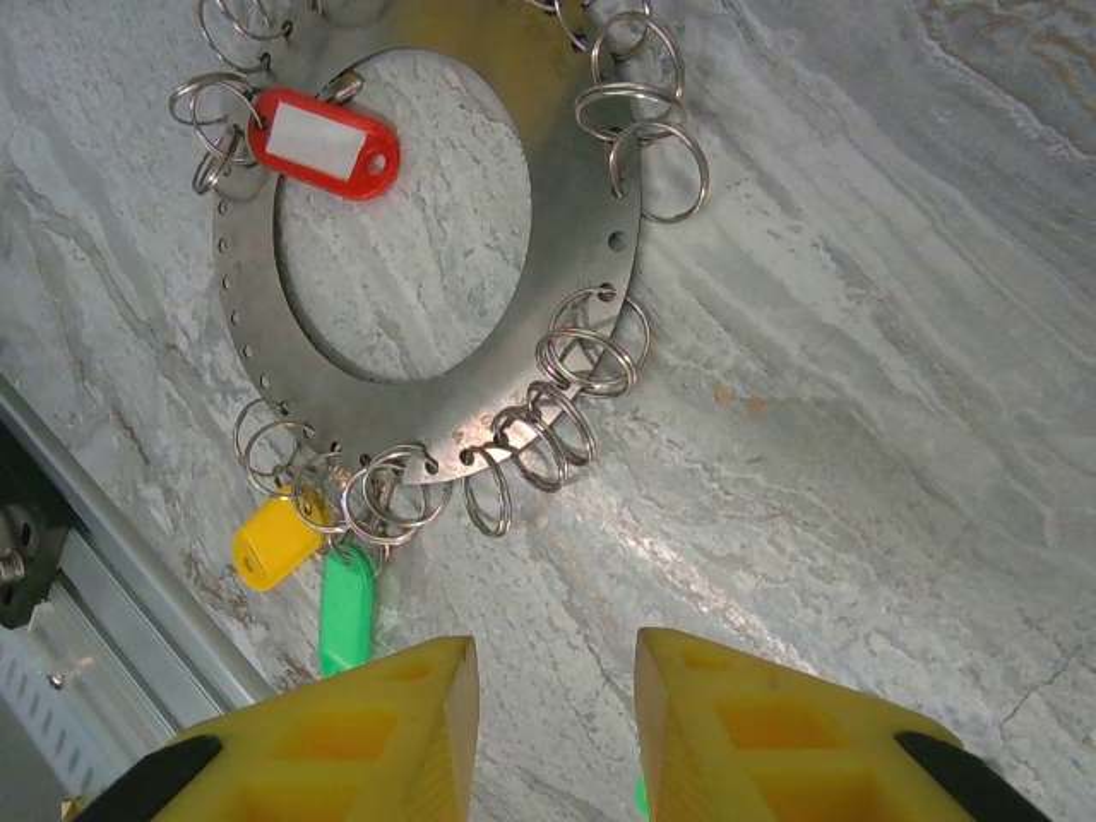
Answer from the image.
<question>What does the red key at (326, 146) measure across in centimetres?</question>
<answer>Approximately 2.2cm.</answer>
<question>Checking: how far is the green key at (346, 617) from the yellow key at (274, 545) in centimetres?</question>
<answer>~3.4cm</answer>
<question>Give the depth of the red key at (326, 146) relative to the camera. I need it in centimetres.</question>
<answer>It's about 18.1cm away.</answer>
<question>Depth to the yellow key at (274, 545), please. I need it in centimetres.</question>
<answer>20.7cm from the camera.</answer>
